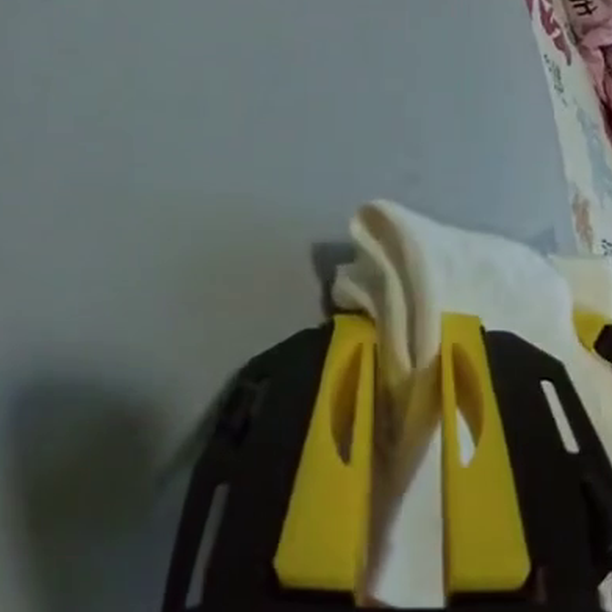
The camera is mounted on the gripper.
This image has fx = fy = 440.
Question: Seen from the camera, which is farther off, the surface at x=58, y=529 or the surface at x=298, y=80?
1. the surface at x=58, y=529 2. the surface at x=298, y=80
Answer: 2

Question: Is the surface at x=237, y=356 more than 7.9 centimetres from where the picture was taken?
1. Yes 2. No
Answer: 1

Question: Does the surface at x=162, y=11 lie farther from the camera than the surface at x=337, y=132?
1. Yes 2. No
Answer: 2

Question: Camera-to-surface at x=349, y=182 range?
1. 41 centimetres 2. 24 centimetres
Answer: 2

